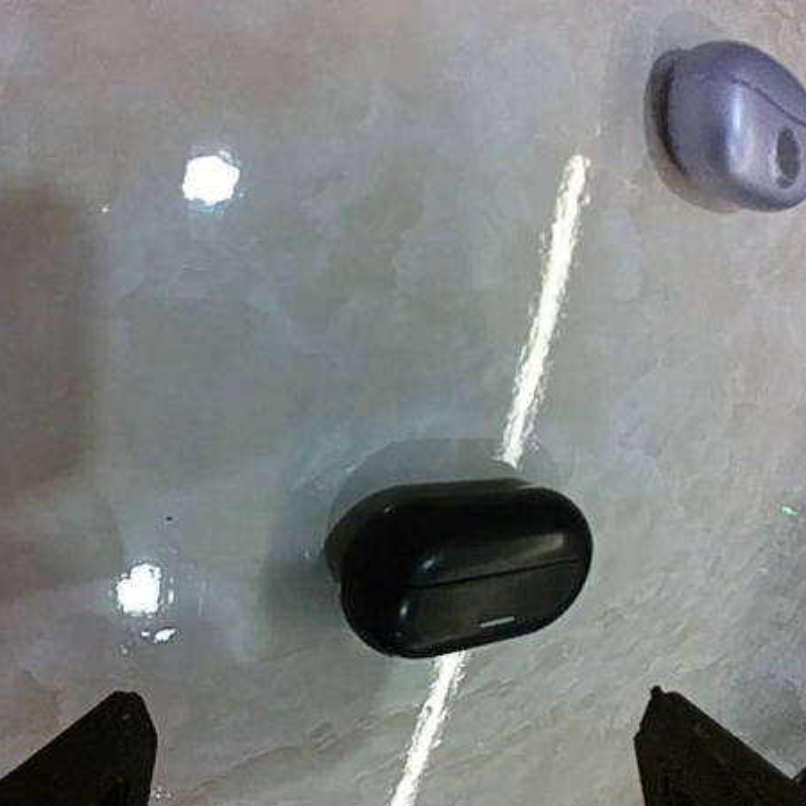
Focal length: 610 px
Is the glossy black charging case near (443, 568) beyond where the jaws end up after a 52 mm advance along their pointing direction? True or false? false
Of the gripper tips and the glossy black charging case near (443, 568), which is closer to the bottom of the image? the gripper tips
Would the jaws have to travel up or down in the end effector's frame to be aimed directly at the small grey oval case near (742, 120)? up
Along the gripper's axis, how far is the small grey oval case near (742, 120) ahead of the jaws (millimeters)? 86 mm
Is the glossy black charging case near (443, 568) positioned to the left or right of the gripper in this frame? right
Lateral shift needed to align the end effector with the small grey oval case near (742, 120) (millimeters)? 90 mm right
